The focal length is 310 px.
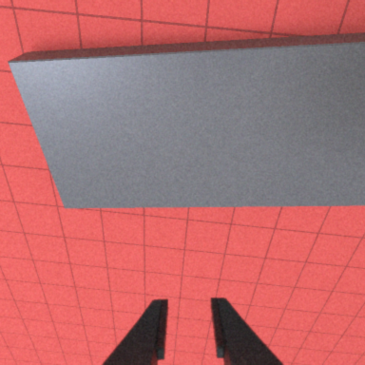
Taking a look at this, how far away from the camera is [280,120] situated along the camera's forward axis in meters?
0.19

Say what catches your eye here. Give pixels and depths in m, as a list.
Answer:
- box (219, 119): 0.189 m

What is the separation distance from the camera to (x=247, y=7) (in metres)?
0.18

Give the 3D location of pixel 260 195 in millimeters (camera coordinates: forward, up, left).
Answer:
(220, -9, -55)

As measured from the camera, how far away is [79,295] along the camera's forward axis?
35.2 cm

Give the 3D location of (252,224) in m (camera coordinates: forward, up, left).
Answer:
(0.269, -0.037, -0.061)

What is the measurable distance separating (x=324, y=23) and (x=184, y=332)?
0.35 metres

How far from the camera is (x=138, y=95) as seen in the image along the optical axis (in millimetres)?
185

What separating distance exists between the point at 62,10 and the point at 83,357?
1.425ft

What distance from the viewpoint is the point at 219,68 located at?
0.17 metres

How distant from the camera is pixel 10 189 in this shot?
27.0 cm

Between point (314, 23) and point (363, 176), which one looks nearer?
point (314, 23)

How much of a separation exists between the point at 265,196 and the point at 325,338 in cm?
25.1

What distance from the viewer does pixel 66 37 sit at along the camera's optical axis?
0.19m

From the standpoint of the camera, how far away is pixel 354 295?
312 millimetres

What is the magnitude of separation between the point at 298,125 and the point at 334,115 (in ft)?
0.07

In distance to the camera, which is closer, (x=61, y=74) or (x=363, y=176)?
(x=61, y=74)
